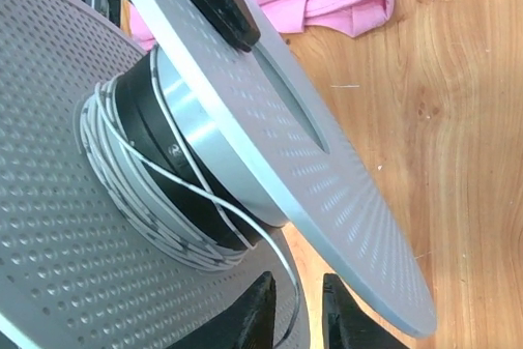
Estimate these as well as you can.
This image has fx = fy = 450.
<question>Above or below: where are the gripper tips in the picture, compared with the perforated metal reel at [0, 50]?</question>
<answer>The gripper tips appear below the perforated metal reel at [0, 50] in the picture.</answer>
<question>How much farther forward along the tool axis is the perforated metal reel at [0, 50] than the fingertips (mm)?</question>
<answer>The approach-axis offset between the TCP and the perforated metal reel at [0, 50] is 41 millimeters.</answer>
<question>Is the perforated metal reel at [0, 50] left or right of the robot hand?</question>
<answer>To line up with the perforated metal reel at [0, 50], the gripper must shift left.</answer>
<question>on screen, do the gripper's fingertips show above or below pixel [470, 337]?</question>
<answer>In the frame, the gripper's fingertips are above pixel [470, 337].</answer>
